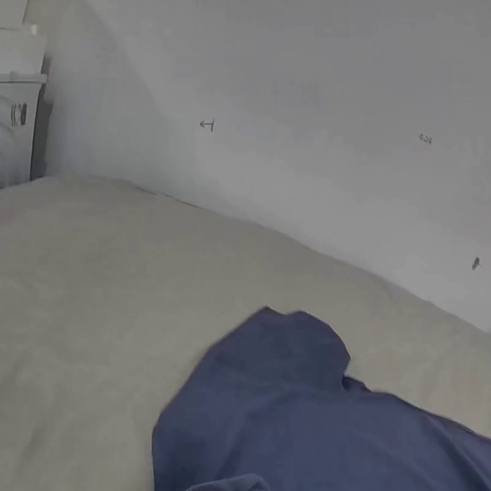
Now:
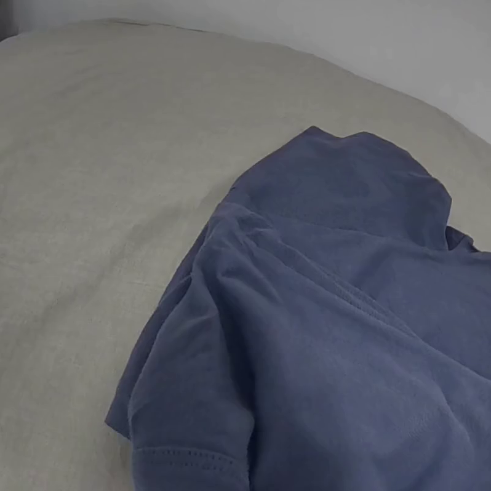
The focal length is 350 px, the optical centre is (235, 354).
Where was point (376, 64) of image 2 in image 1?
[327, 237]
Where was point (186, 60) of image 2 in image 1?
[181, 240]
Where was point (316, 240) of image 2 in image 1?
[253, 388]
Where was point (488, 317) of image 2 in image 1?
[367, 432]
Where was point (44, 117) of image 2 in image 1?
[85, 277]
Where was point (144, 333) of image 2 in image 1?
[155, 430]
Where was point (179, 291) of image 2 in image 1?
[175, 410]
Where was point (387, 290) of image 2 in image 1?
[293, 417]
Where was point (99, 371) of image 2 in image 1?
[130, 447]
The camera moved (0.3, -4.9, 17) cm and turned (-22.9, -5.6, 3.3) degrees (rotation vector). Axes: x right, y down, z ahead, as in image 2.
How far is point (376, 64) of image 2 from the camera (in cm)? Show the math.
Match in image 1: (327, 237)
Lens distortion: too large to triangulate
Estimated depth ≈ 62.6 cm
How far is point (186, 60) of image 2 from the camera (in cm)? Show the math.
Match in image 1: (181, 240)
Lens distortion: too large to triangulate
Estimated depth ≈ 43.1 cm
